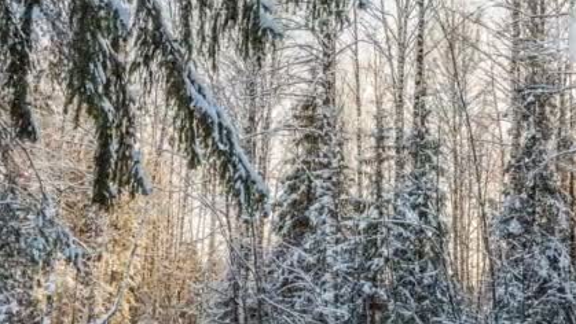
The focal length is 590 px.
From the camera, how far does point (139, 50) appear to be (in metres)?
3.36

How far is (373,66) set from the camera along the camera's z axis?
18463mm

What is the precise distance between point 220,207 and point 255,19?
13620 mm

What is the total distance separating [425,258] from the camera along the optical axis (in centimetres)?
1220

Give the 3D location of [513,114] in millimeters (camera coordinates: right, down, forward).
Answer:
(5187, -1085, 13571)

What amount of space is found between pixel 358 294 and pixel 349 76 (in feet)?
36.2

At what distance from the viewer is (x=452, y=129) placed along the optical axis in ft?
47.9

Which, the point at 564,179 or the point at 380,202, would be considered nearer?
the point at 380,202

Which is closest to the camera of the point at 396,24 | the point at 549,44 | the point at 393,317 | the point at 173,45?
the point at 173,45

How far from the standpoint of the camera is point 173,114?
11.1 feet

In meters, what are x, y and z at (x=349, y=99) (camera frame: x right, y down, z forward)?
(2.45, -2.47, 23.32)

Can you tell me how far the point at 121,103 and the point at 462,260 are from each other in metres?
17.3

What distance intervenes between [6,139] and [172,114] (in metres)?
3.85

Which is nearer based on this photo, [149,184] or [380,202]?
[149,184]

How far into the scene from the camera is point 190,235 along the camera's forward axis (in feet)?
109

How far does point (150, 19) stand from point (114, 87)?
1.43ft

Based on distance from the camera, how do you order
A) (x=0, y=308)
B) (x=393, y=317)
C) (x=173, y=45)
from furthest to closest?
(x=0, y=308), (x=393, y=317), (x=173, y=45)

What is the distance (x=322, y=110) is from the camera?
16.4 meters

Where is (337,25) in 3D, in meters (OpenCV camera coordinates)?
(0.28, -0.78, 3.39)

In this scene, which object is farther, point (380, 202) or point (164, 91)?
point (380, 202)

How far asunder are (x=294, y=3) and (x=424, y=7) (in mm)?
10936

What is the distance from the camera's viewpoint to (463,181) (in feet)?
67.7

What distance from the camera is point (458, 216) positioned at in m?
20.7
